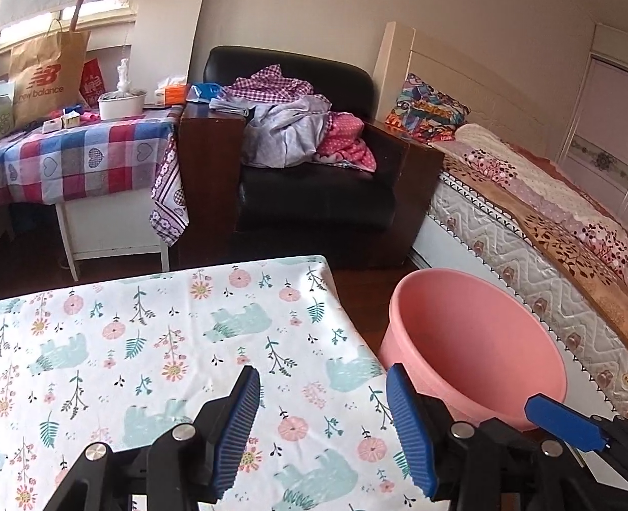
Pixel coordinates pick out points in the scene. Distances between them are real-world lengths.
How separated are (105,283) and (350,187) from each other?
35.38 inches

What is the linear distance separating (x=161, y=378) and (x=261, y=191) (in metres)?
0.756

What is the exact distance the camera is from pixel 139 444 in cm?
16.7

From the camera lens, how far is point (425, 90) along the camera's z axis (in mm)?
1404

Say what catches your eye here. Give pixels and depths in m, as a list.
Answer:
- bench [124, 355]: 0.224 m

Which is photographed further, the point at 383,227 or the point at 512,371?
the point at 383,227

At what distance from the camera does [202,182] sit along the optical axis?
83.4 cm

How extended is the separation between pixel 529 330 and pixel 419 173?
0.866 meters

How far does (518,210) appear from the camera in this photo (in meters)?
0.895

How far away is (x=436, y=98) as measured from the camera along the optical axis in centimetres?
140.5

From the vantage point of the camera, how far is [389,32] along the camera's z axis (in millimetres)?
1310

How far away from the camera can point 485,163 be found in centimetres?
115.6

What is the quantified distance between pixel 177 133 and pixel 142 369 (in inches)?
28.94

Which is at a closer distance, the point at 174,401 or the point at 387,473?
the point at 387,473

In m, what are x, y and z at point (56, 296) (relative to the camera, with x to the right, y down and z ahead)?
(-0.265, 0.031, 0.240)

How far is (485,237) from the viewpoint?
0.962 metres

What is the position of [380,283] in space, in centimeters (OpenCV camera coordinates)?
(26.3, 10.7, 122.1)

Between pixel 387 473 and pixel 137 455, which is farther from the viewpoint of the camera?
pixel 387 473
